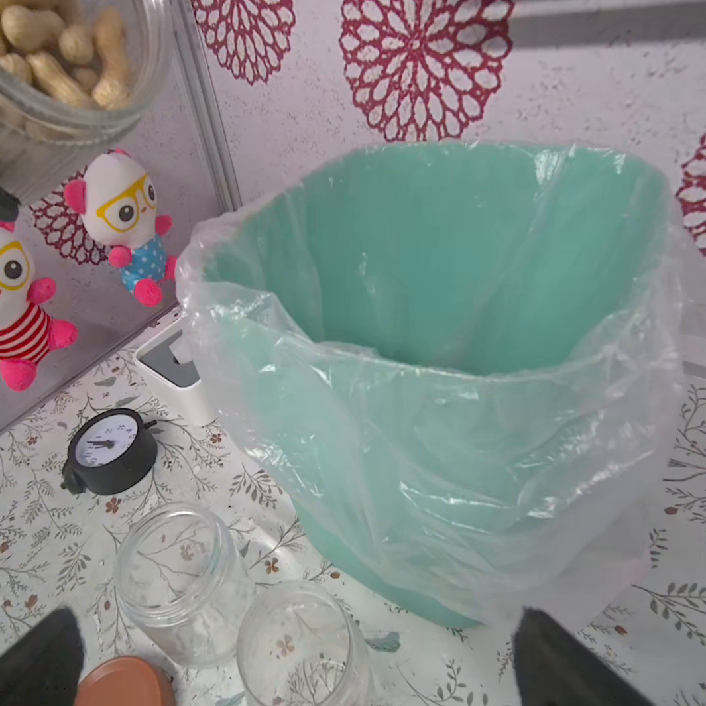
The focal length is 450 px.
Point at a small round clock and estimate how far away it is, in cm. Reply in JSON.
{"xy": [112, 452], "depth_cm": 48.8}
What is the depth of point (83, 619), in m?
0.399
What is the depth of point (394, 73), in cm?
53.1
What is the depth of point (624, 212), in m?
0.252
